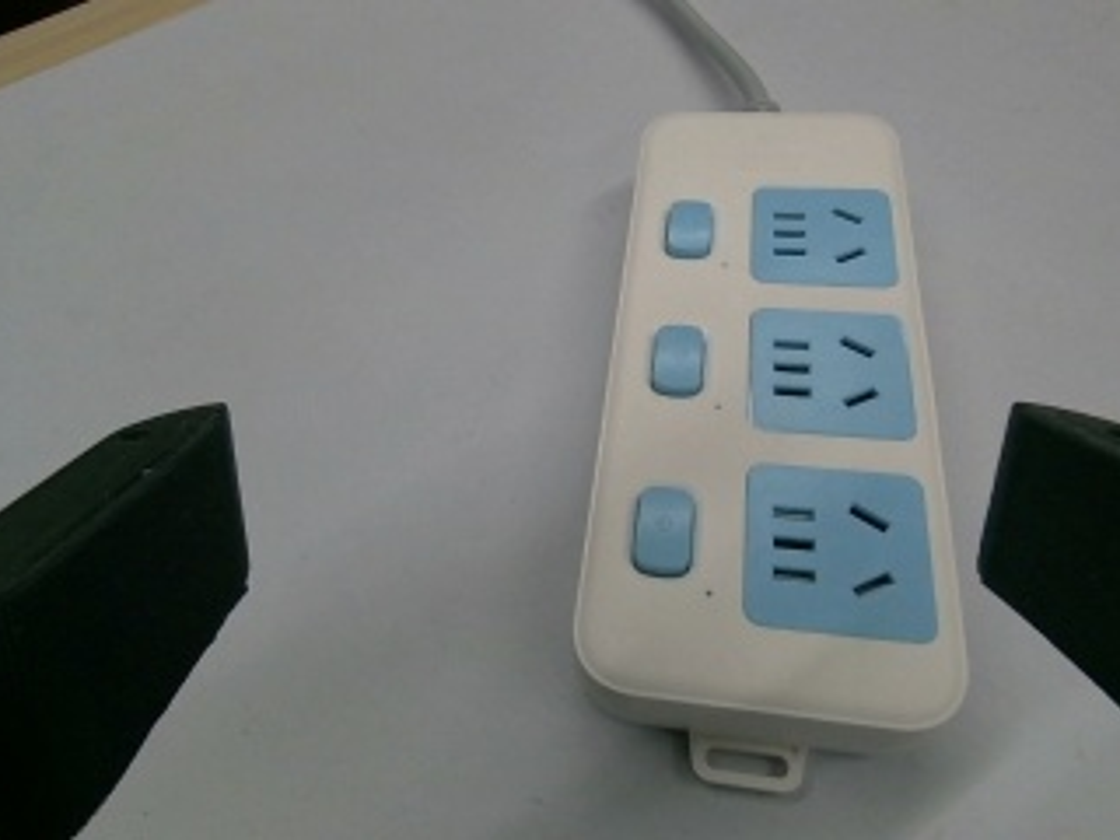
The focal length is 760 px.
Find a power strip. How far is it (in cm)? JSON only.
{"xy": [771, 621], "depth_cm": 13.9}
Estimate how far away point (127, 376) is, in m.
0.23
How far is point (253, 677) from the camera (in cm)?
17.4
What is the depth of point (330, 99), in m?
0.29
